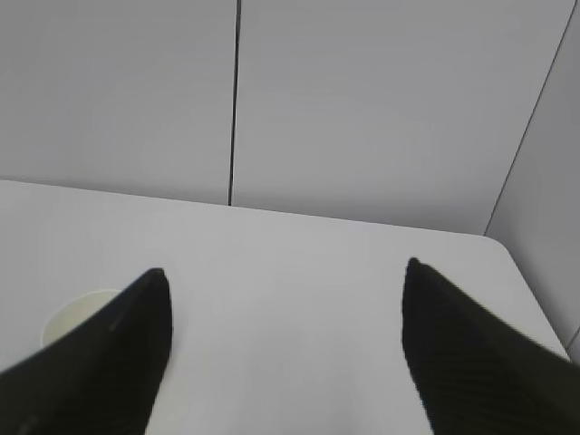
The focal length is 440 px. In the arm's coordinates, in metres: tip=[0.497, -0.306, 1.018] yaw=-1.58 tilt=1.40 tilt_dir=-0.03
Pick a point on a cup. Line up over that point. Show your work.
Cup: at (76, 312)
Going straight down, the gripper lands: below the picture
Gap right in the picture ≈ -0.130 m
Gap up in the picture ≈ 0.138 m
Picture right, in the arm's axes = (cos(yaw), sin(yaw)) = (cos(-1.58), sin(-1.58)) = (-0.009, -1.000)
Picture up, in the arm's axes = (-sin(yaw), cos(yaw)) = (1.000, -0.009)
Move = gap right · picture right + gap up · picture up = -0.130 · (-0.009, -1.000) + 0.138 · (1.000, -0.009) = (0.139, 0.129) m
New position = tip + move = (0.497, -0.306) + (0.139, 0.129) = (0.636, -0.177) m
Distance to move = √(0.139² + 0.129²) = 0.190 m
Lined up to begin with (within 0.02 m)? 0.190 ≥ 0.02, so no
